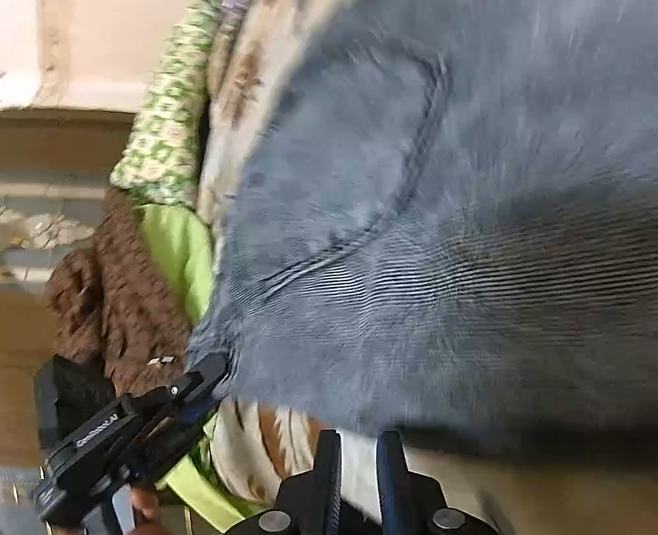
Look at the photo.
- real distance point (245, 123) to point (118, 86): 870 mm
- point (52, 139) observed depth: 942 mm
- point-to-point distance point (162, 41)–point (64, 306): 797 mm
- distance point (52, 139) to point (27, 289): 452 mm
